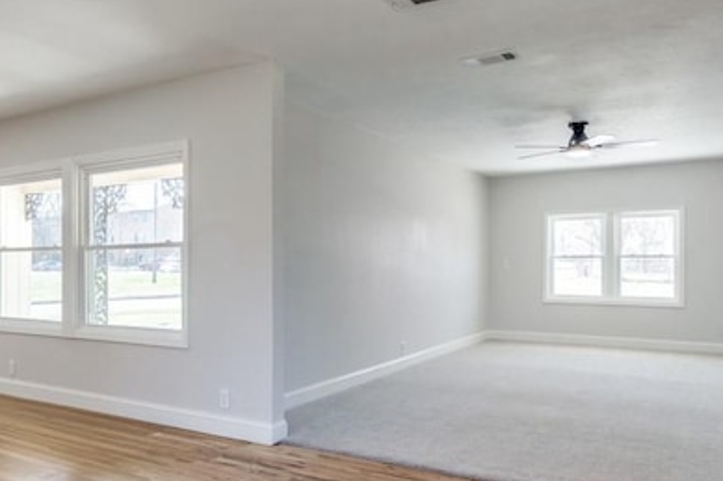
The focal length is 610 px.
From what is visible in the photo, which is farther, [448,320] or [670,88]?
[448,320]

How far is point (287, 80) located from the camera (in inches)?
183

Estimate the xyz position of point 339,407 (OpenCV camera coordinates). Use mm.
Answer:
(-194, 1413, 5038)

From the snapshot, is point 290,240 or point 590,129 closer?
point 290,240

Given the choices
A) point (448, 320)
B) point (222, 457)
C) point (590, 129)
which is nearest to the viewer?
point (222, 457)

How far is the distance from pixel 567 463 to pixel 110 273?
3766mm

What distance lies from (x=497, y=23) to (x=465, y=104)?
5.94ft

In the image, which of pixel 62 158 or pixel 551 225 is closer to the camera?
pixel 62 158

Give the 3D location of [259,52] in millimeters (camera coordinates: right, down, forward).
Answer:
(-676, -1218, 4025)

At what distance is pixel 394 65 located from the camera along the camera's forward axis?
434cm

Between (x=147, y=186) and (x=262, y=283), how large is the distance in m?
1.46

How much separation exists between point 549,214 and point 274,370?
652 centimetres

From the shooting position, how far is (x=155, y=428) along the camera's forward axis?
4378 millimetres

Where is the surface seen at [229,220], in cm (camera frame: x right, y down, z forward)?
(-95, -14, 432)

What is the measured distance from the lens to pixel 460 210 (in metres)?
8.75

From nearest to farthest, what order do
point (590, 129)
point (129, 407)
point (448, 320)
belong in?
point (129, 407) < point (590, 129) < point (448, 320)

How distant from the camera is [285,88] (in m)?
4.78

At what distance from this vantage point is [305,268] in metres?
5.27

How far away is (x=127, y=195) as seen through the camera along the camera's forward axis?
195 inches

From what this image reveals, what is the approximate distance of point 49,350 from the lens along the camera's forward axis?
16.9ft

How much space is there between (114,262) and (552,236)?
676 centimetres

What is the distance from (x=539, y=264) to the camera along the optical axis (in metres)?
9.55

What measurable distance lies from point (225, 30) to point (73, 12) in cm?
83
